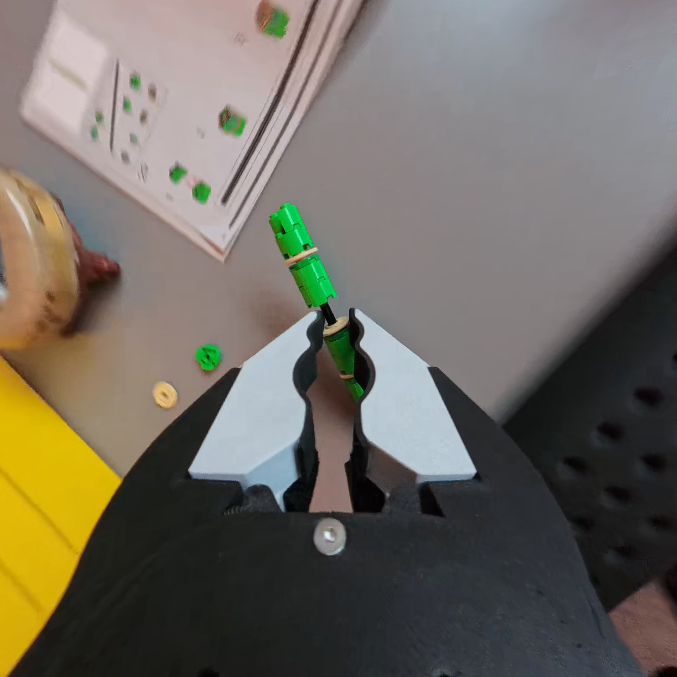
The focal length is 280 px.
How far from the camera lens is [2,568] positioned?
145mm

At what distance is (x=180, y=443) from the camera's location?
0.233ft

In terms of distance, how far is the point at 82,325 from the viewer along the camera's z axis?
210mm

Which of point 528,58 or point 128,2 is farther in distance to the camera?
point 128,2

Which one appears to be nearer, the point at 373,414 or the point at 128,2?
the point at 373,414

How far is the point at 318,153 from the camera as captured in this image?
161mm

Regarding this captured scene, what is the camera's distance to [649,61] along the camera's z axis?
0.13 m

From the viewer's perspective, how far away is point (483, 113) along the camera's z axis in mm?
143

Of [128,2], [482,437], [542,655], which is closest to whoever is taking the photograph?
[542,655]

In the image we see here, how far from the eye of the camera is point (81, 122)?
18.5 centimetres

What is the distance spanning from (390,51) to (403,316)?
0.452 ft

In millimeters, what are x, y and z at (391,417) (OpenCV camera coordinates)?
(14, 22, 77)

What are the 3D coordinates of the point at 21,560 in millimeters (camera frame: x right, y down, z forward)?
(-170, 119, 152)

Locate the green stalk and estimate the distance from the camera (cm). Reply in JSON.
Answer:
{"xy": [339, 357], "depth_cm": 14.5}

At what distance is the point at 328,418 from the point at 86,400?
0.19 meters

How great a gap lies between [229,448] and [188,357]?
0.489ft

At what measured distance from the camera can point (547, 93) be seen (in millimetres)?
137

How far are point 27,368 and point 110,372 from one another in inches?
3.13
